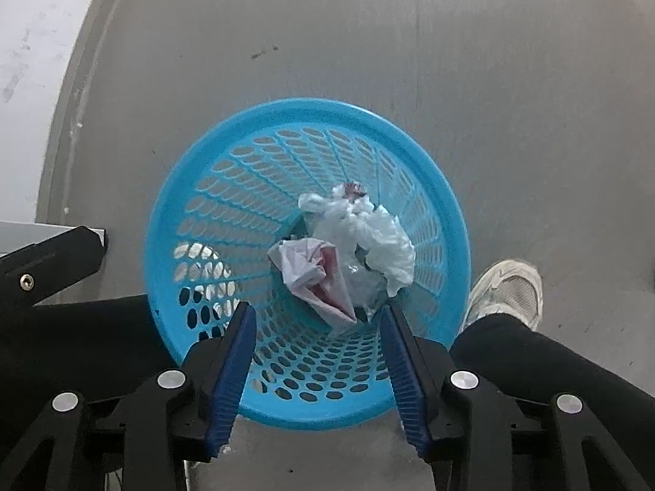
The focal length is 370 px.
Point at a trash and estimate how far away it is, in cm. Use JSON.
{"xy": [308, 264], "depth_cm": 39.6}
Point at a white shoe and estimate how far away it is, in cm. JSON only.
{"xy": [510, 288], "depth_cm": 38.6}
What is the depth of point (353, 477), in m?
0.459
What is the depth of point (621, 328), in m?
0.384
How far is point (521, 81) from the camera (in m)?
0.454
